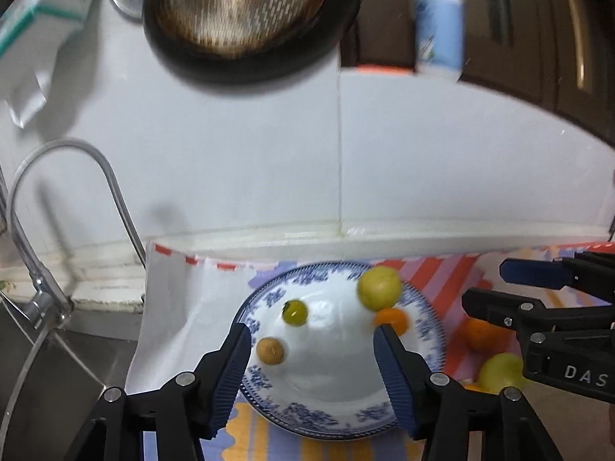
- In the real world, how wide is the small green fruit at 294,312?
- It's about 2.8 cm across.
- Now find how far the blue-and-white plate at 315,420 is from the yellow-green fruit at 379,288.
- Roughly 14.1 cm.
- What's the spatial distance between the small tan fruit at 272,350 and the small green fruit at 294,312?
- Close to 4.9 cm.
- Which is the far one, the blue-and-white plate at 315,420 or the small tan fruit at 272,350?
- The small tan fruit is the farther one.
